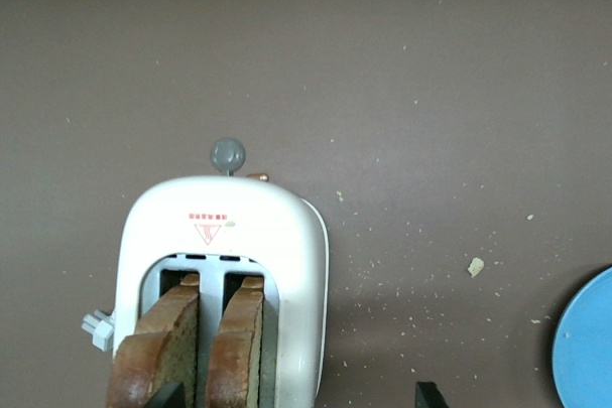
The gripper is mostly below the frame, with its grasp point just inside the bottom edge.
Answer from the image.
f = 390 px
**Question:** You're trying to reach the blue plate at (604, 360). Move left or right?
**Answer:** Right.

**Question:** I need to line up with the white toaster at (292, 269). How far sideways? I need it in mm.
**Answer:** Left: 11mm.

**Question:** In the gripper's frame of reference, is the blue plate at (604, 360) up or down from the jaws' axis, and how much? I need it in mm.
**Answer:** Down: 76mm.

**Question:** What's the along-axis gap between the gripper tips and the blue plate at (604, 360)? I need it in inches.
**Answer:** 8.8in.

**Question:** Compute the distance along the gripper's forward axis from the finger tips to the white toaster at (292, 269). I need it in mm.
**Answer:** 84mm.

